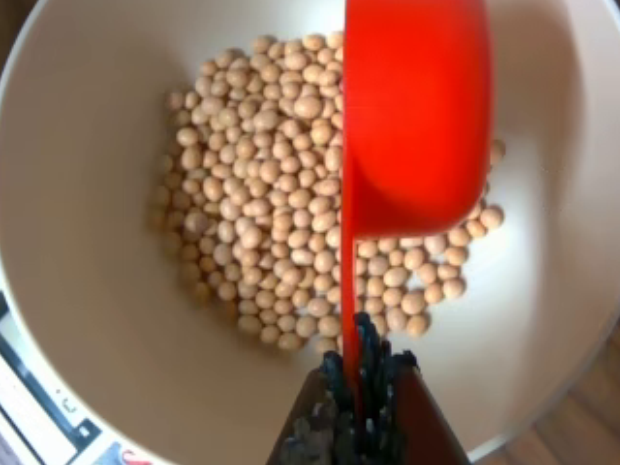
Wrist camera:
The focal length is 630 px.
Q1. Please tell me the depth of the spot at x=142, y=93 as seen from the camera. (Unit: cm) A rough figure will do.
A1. I'd estimate 21 centimetres.

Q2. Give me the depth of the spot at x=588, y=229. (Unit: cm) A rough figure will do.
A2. 16 centimetres from the camera.

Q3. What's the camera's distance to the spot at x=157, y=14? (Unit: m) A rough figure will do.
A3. 0.19 metres or so.

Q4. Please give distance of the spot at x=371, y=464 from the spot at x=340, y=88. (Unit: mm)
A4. I get 162 millimetres.

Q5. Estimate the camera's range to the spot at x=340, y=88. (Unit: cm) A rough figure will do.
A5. Somewhere near 22 centimetres.

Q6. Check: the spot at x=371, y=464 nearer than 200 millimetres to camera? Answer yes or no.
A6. Yes.

